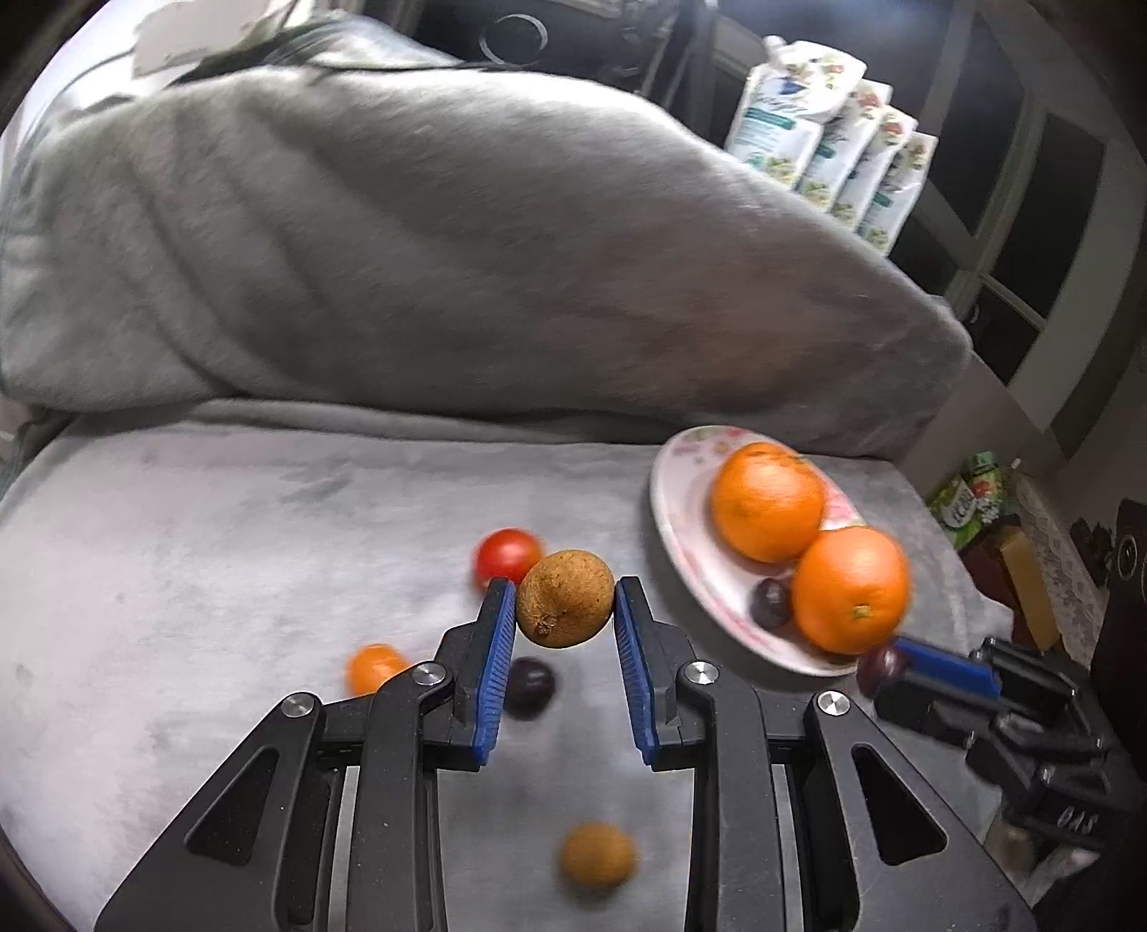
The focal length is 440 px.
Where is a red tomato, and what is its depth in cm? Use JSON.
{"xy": [507, 555], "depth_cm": 17.6}
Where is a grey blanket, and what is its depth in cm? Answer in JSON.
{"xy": [214, 544], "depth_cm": 15.3}
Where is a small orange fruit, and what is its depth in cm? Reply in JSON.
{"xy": [373, 667], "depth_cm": 13.3}
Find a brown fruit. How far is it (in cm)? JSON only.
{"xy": [565, 598], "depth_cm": 11.2}
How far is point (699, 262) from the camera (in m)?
0.198
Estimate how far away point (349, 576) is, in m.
0.170
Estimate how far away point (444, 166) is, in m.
0.141
